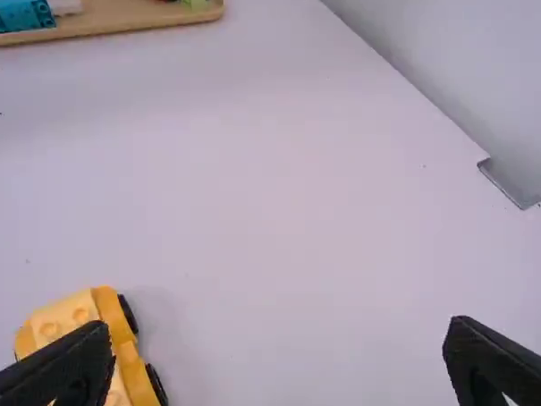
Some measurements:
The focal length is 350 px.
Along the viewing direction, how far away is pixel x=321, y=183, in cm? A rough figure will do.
32 centimeters
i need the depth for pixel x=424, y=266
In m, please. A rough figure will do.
0.28 meters
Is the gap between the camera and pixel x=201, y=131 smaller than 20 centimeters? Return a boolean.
false
